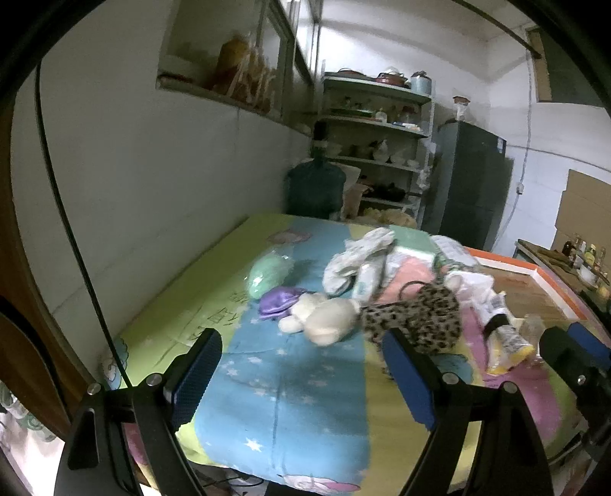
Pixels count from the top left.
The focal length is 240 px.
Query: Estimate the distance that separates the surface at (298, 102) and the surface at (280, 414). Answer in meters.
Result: about 2.015 meters
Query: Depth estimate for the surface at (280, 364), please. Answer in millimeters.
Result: about 194 millimeters
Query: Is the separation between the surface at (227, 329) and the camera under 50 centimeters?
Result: yes
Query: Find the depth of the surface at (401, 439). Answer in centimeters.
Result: about 12.9 centimeters
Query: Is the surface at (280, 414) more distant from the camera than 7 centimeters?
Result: yes
